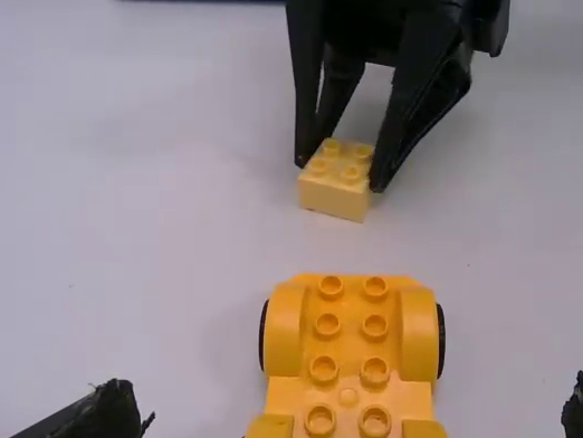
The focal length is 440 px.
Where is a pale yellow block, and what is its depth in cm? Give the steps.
Pixel: (333, 183)
Edge pixels: (329, 214), (343, 142)
Size in the image = √((343 - 329)² + (214 - 142)²) = 73 px
Actual size ≈ 3.6 cm
Depth = focal length × actual size / size in the image = 440 × 3.6 / 73 = 21.7 cm
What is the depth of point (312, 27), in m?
0.19
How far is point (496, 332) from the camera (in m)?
0.17
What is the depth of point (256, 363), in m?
0.16
